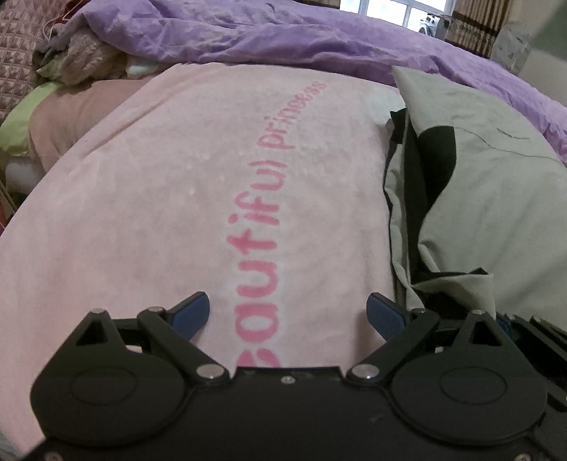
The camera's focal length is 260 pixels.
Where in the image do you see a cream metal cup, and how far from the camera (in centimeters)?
I can't answer that: there isn't a cream metal cup in the photo.
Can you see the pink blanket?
yes
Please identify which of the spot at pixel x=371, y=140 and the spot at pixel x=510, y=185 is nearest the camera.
the spot at pixel x=510, y=185
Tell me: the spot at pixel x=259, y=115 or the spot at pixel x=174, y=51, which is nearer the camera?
the spot at pixel x=259, y=115
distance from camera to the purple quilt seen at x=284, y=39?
36.5 cm
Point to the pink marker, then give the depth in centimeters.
I don't see a pink marker.
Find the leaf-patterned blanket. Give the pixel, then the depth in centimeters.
I can't see the leaf-patterned blanket here.
